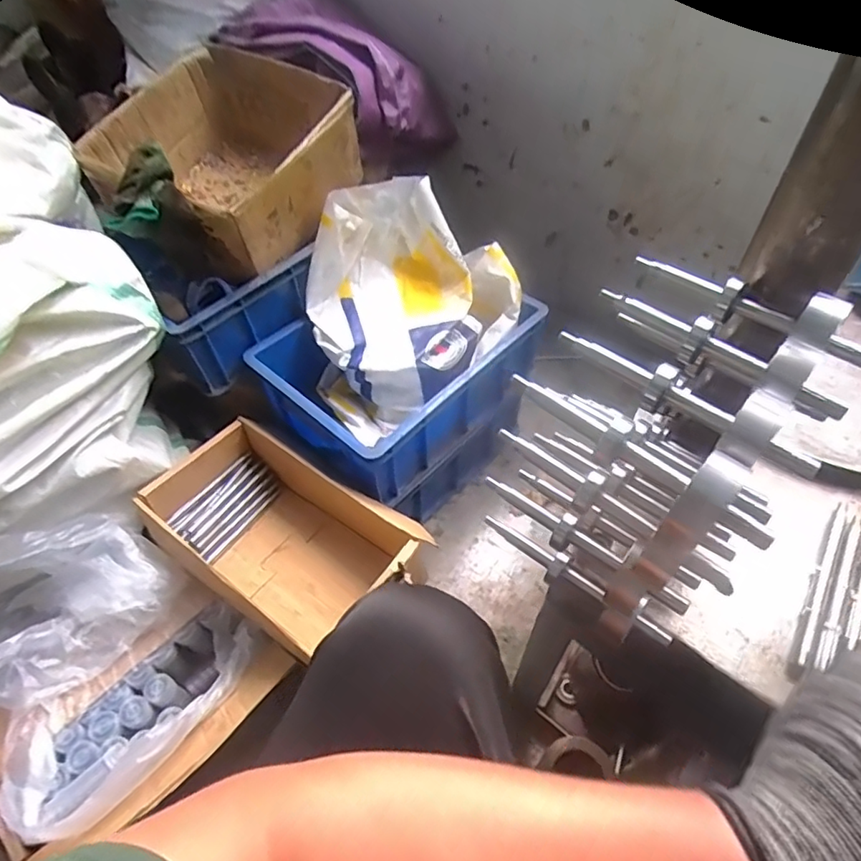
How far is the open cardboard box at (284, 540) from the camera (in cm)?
81.8
